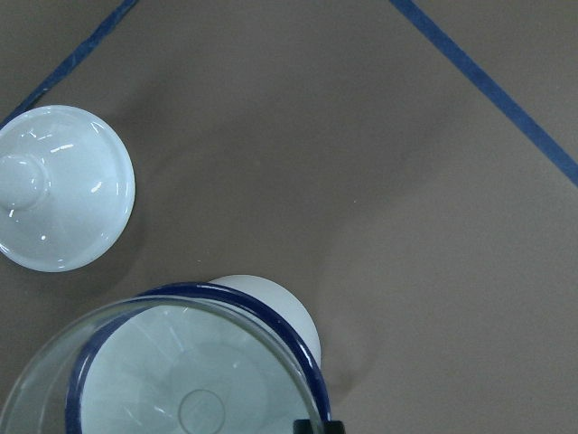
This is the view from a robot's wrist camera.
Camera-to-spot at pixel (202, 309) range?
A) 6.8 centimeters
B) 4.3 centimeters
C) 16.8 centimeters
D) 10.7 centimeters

C

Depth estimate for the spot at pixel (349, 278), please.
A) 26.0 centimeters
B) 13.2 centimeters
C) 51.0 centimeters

A

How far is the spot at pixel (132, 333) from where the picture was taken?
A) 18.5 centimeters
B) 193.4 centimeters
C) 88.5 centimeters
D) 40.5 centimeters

A

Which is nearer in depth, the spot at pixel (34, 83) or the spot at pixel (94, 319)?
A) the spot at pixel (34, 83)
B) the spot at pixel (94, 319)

B

